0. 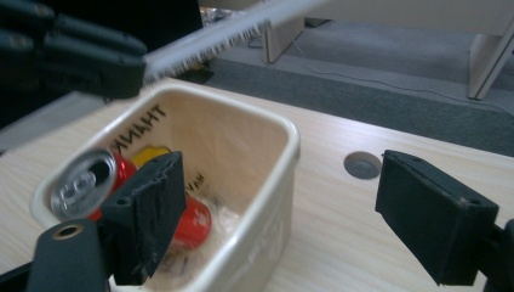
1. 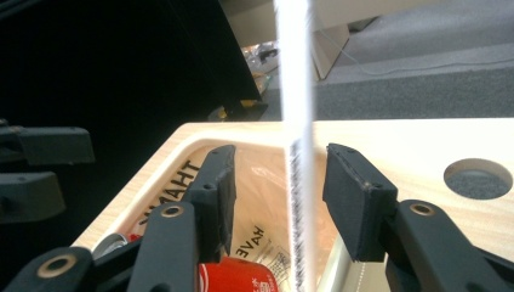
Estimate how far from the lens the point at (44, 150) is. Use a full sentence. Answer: The camera sees the point at (44, 150) at a depth of 17 cm.
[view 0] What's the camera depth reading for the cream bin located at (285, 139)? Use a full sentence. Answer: The camera sees the cream bin located at (285, 139) at a depth of 21 cm.
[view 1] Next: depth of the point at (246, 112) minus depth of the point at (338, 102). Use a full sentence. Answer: Compared with the point at (338, 102), the point at (246, 112) is farther from the lens by 24 cm.
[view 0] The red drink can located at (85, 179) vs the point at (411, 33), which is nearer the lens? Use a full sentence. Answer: Of the red drink can located at (85, 179) and the point at (411, 33), the one in front from the camera's view is the red drink can located at (85, 179).
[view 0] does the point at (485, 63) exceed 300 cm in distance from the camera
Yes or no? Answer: no
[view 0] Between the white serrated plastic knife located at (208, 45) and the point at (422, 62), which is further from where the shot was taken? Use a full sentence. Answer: Comparing the white serrated plastic knife located at (208, 45) and the point at (422, 62), the more distant object is the point at (422, 62).
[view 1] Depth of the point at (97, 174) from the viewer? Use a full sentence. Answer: Looking through the camera, the point at (97, 174) is about 119 cm away.
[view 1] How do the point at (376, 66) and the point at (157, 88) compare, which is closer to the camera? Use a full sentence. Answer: Comparing the point at (376, 66) with the point at (157, 88), the nearer to the camera is the point at (157, 88).
